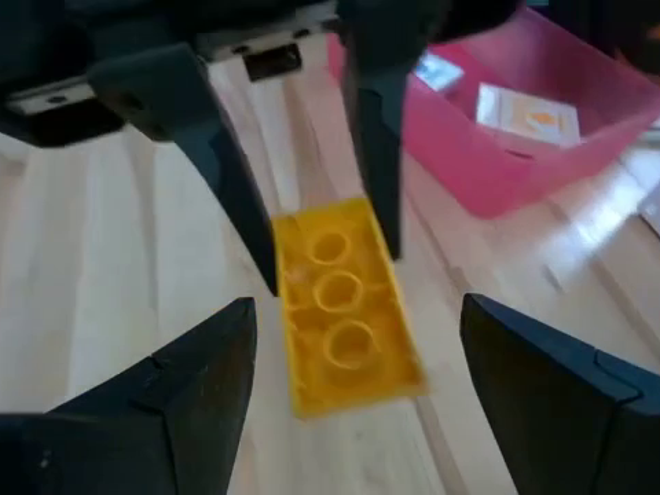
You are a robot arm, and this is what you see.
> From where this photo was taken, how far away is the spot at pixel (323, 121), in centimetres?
39.2 centimetres or so.
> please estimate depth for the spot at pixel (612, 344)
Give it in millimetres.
It's about 283 millimetres away.
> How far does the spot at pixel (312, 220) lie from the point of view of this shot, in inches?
I'd estimate 5.6 inches.
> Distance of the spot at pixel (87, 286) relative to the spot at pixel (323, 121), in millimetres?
About 230 millimetres, straight-line.
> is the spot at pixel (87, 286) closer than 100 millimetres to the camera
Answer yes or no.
No.
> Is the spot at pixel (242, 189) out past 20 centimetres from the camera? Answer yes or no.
No.
